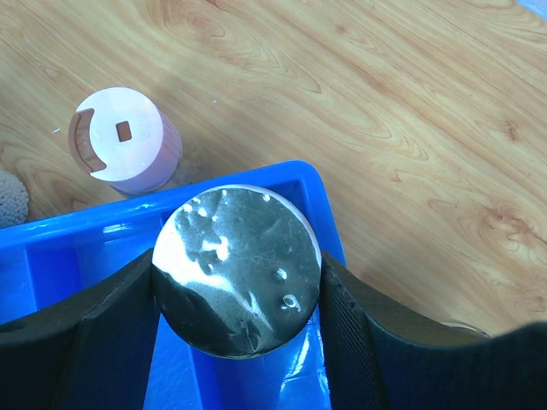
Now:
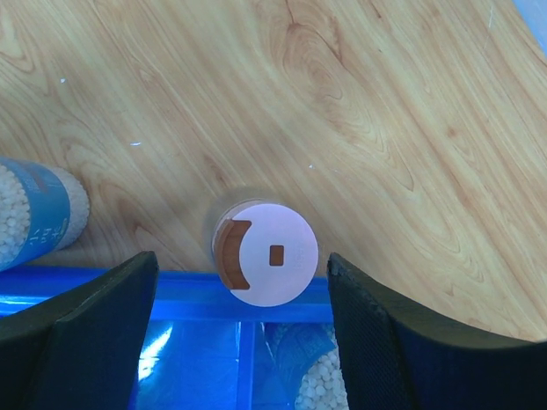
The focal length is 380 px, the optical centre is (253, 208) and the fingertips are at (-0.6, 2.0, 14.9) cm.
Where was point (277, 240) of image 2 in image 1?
[121, 117]
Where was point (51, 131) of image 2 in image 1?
out of view
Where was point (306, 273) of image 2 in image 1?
[153, 138]
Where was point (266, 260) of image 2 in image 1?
[116, 139]
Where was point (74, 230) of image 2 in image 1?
[10, 212]
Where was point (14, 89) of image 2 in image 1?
out of view
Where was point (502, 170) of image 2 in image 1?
[407, 46]
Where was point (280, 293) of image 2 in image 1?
[134, 162]
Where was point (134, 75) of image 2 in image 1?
[42, 75]
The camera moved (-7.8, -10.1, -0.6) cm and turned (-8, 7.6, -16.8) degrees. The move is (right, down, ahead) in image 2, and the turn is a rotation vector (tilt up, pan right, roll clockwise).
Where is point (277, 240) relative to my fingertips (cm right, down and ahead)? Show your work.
Match in image 1: (121, 117)
Lens distortion: small
Corrected for the turn = (121, 117) rotated by (8, -7.6, 16.8) degrees = (98, 6)
Parallax in y = 6 - 240 = -234 px
Pixels from centre = 6 - 208 = -202 px
Depth = (focal length · move down - pixels from centre · move ahead) / parallax = (380 · (-10.1) - (-202) · (-0.6)) / (-234) = (-3838 - 121.2) / (-234) = -3959.2 / (-234) = 16.9 cm
Right of the camera = (x - centre x) · depth / focal length = (277 - 253) · 16.9 / 380 = 1.1 cm
Down from the camera = (y - centre y) · depth / focal length = (240 - 208) · 16.9 / 380 = 1.4 cm
Offset = (right, down, depth) - fingertips = (1.1, 1.4, 16.9) - (-0.6, 2.0, 14.9) = (1.7, -0.6, 2.0) cm
Is that point where the fingertips would close? no
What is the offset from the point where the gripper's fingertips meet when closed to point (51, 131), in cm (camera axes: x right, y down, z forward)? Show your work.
Match in image 1: out of view, so can't triangulate
Depth ≈ 25.7 cm
Right of the camera ≈ -13.8 cm
Down from the camera ≈ -5.3 cm
Offset = (right, down, depth) - fingertips = (-13.8, -5.3, 25.7) - (-0.6, 2.0, 14.9) = (-13.2, -7.3, 10.8) cm
Is that point where the fingertips would close? no
